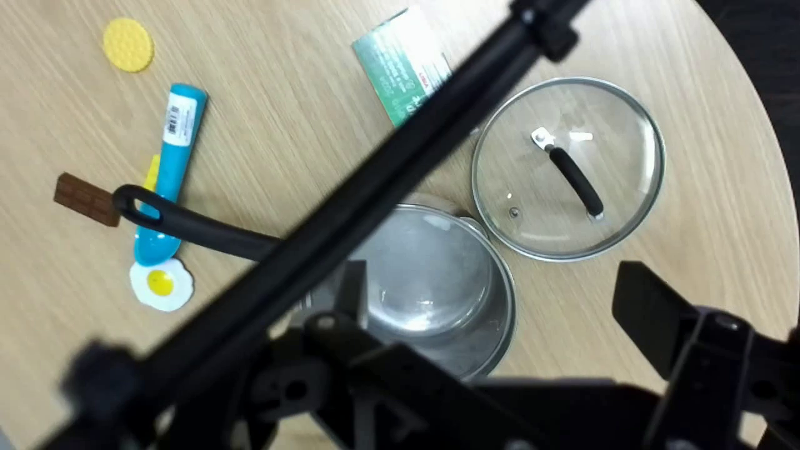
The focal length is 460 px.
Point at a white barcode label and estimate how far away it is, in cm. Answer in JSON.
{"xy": [182, 105], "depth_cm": 40.8}
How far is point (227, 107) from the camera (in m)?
0.436
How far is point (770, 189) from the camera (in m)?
0.405
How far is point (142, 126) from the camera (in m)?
0.448
